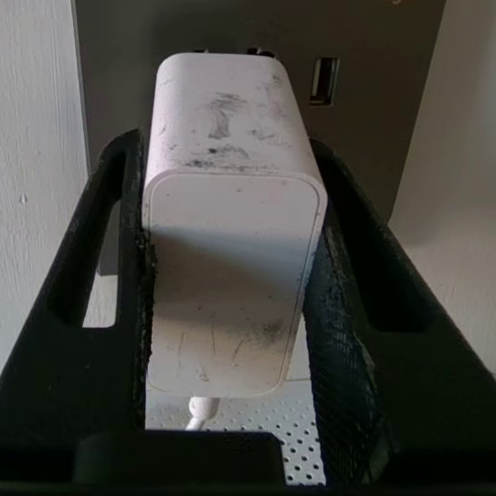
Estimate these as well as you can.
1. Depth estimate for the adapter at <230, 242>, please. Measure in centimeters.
9.8
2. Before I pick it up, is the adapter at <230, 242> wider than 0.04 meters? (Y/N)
N
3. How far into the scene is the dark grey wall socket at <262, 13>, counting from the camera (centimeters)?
13.9
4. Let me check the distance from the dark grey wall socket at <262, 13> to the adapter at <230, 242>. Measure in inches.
2.5
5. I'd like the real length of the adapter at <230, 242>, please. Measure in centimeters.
7.0
